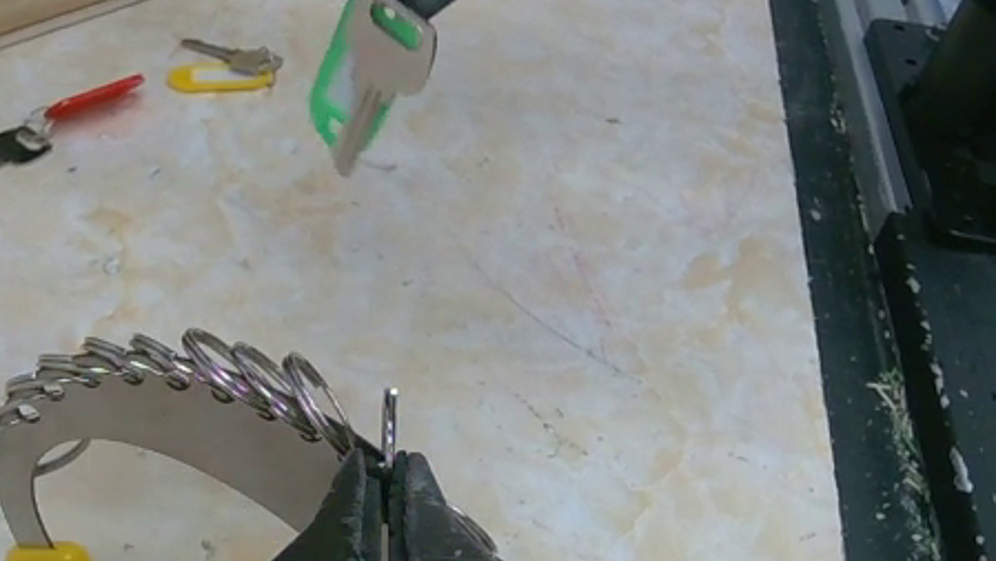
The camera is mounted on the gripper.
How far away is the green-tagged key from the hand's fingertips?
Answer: approximately 10.5 centimeters
